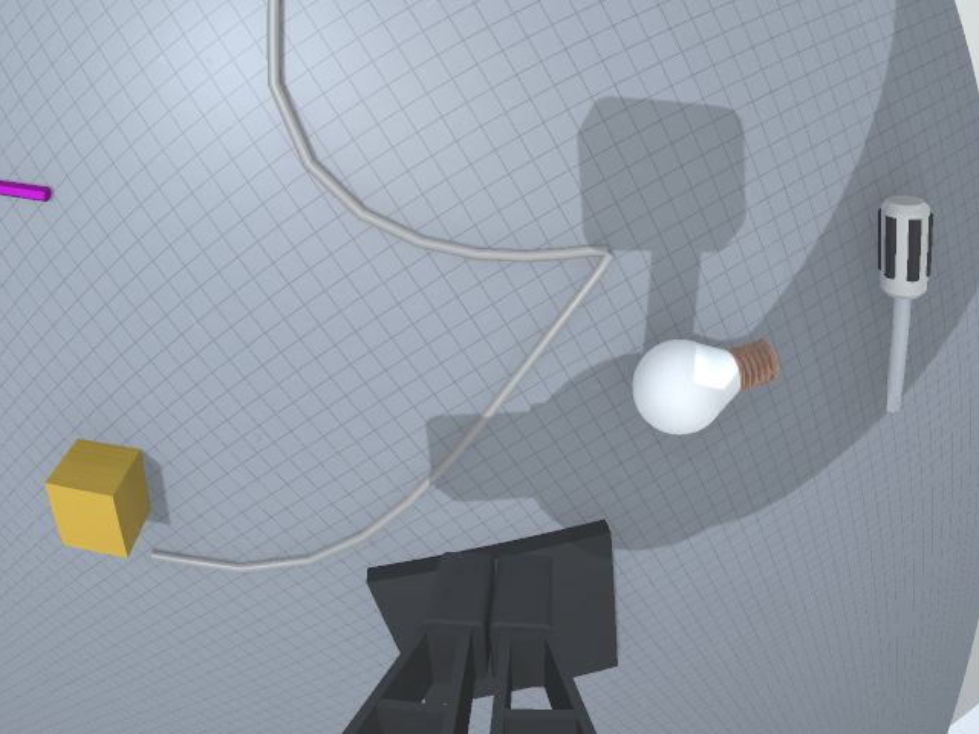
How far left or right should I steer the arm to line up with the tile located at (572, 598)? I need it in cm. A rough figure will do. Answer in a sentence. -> The lateral shift required before the jaws line up with the tile located at (572, 598) is 2 cm to the right.
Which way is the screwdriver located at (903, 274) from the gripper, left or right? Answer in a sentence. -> To center on the screwdriver located at (903, 274), the arm must translate right.
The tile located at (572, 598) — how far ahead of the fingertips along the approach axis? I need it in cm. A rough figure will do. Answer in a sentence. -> The along-axis distance from the fingertips to the tile located at (572, 598) works out to 12 cm.
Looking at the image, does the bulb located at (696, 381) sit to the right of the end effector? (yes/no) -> Yes
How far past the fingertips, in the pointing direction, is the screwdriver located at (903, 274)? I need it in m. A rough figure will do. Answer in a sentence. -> The axial distance from the jaws to the screwdriver located at (903, 274) is 0.11 m.
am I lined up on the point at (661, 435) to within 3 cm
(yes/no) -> No
